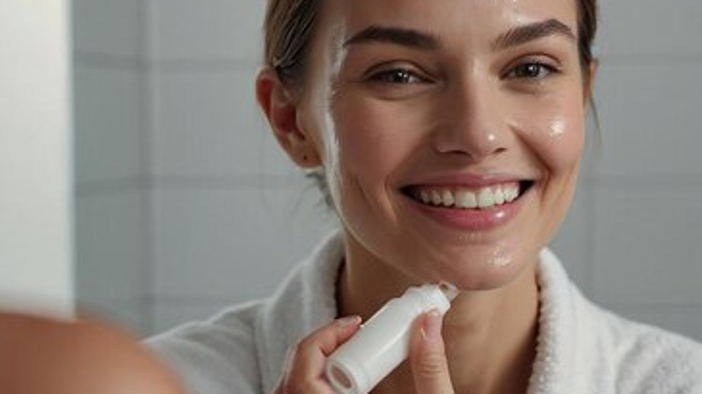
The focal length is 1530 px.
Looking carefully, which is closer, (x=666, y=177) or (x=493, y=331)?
(x=493, y=331)

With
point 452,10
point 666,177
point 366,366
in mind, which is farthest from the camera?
point 666,177

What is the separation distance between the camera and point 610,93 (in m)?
1.49

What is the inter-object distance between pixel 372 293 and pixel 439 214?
14cm

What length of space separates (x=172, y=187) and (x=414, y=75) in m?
0.61

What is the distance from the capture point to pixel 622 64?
1.49 m

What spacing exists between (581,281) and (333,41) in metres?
0.55

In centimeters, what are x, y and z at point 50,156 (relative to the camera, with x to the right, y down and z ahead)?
(-33, -4, 168)

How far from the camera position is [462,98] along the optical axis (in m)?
0.98

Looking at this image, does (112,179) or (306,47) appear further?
(112,179)

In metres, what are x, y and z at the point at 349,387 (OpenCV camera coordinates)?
(0.00, 0.11, 0.85)

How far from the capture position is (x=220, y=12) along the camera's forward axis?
1.54 m

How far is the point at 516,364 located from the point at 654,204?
1.37ft

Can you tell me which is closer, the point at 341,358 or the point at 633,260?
the point at 341,358

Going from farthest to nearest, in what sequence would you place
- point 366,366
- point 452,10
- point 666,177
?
point 666,177
point 452,10
point 366,366

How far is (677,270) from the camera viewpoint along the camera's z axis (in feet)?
4.97

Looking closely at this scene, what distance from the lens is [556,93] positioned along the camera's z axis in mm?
1014

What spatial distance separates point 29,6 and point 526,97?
820 millimetres

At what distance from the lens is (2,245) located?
173cm

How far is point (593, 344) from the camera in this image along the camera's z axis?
1.16 m

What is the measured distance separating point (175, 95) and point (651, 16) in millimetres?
482

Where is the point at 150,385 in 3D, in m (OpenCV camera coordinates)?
(-0.04, 0.04, 0.30)

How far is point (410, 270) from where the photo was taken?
1.04m
